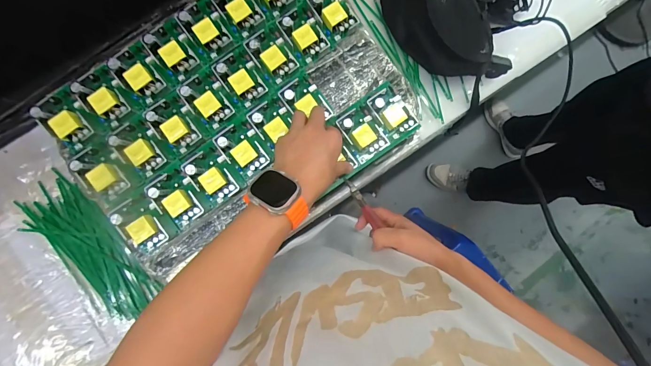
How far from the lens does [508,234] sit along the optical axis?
4.779ft

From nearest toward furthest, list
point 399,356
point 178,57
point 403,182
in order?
point 399,356
point 178,57
point 403,182

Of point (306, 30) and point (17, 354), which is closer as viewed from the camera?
point (306, 30)

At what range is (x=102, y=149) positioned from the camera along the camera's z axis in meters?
0.471

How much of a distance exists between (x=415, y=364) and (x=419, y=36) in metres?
0.559

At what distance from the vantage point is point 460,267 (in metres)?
0.398

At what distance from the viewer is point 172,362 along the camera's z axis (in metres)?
0.240

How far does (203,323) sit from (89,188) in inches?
12.42

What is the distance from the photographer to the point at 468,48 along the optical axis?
1.855 ft

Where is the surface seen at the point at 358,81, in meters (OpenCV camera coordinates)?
(0.052, -0.163, 0.506)

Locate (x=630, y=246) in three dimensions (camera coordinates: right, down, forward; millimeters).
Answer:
(1479, 309, 1538)

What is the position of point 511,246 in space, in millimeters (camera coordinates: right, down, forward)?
(860, 292, 1465)

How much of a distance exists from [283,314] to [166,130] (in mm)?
301

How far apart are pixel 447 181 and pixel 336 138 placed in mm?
1133

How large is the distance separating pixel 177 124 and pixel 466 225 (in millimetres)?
1357

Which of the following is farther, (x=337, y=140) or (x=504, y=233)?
(x=504, y=233)

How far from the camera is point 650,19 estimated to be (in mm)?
1520

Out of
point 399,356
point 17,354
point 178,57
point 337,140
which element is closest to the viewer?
point 399,356

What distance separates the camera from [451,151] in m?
1.406

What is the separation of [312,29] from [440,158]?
3.531ft

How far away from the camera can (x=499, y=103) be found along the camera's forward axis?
142.9 centimetres

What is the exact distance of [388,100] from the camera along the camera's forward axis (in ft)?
1.656

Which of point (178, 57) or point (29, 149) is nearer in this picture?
point (178, 57)
